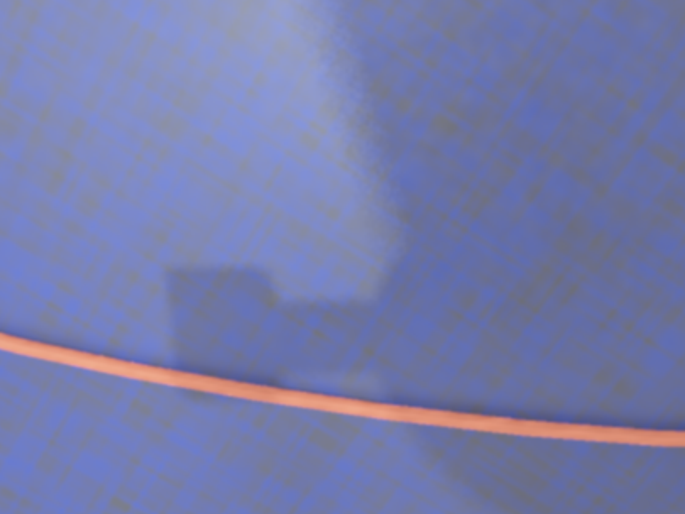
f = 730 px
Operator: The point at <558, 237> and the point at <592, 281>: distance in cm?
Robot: 1.2
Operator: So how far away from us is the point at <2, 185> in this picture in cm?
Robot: 15.9
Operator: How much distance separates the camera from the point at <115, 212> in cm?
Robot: 15.9
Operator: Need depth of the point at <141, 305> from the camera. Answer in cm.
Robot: 16.4
